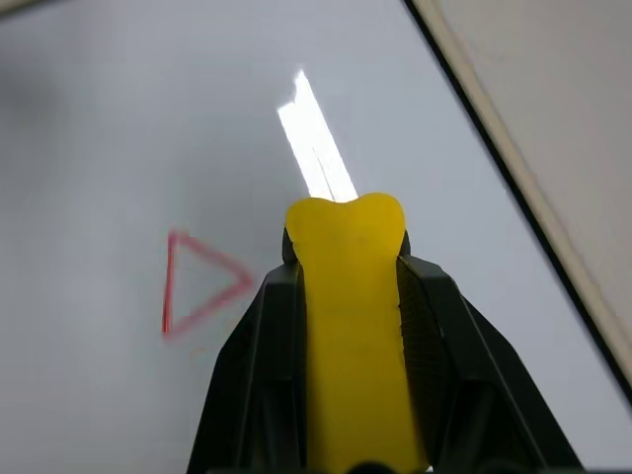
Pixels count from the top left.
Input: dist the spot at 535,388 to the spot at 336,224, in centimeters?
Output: Around 5.3 cm.
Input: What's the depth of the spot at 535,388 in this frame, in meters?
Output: About 0.062 m from the camera.
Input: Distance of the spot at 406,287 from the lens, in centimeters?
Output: The camera is 8.3 cm from the spot at 406,287.
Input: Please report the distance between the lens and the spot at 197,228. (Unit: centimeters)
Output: 14.6 cm or so.
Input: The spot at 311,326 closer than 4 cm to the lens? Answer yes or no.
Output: No
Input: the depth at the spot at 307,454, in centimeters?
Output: I'd estimate 7.3 cm.
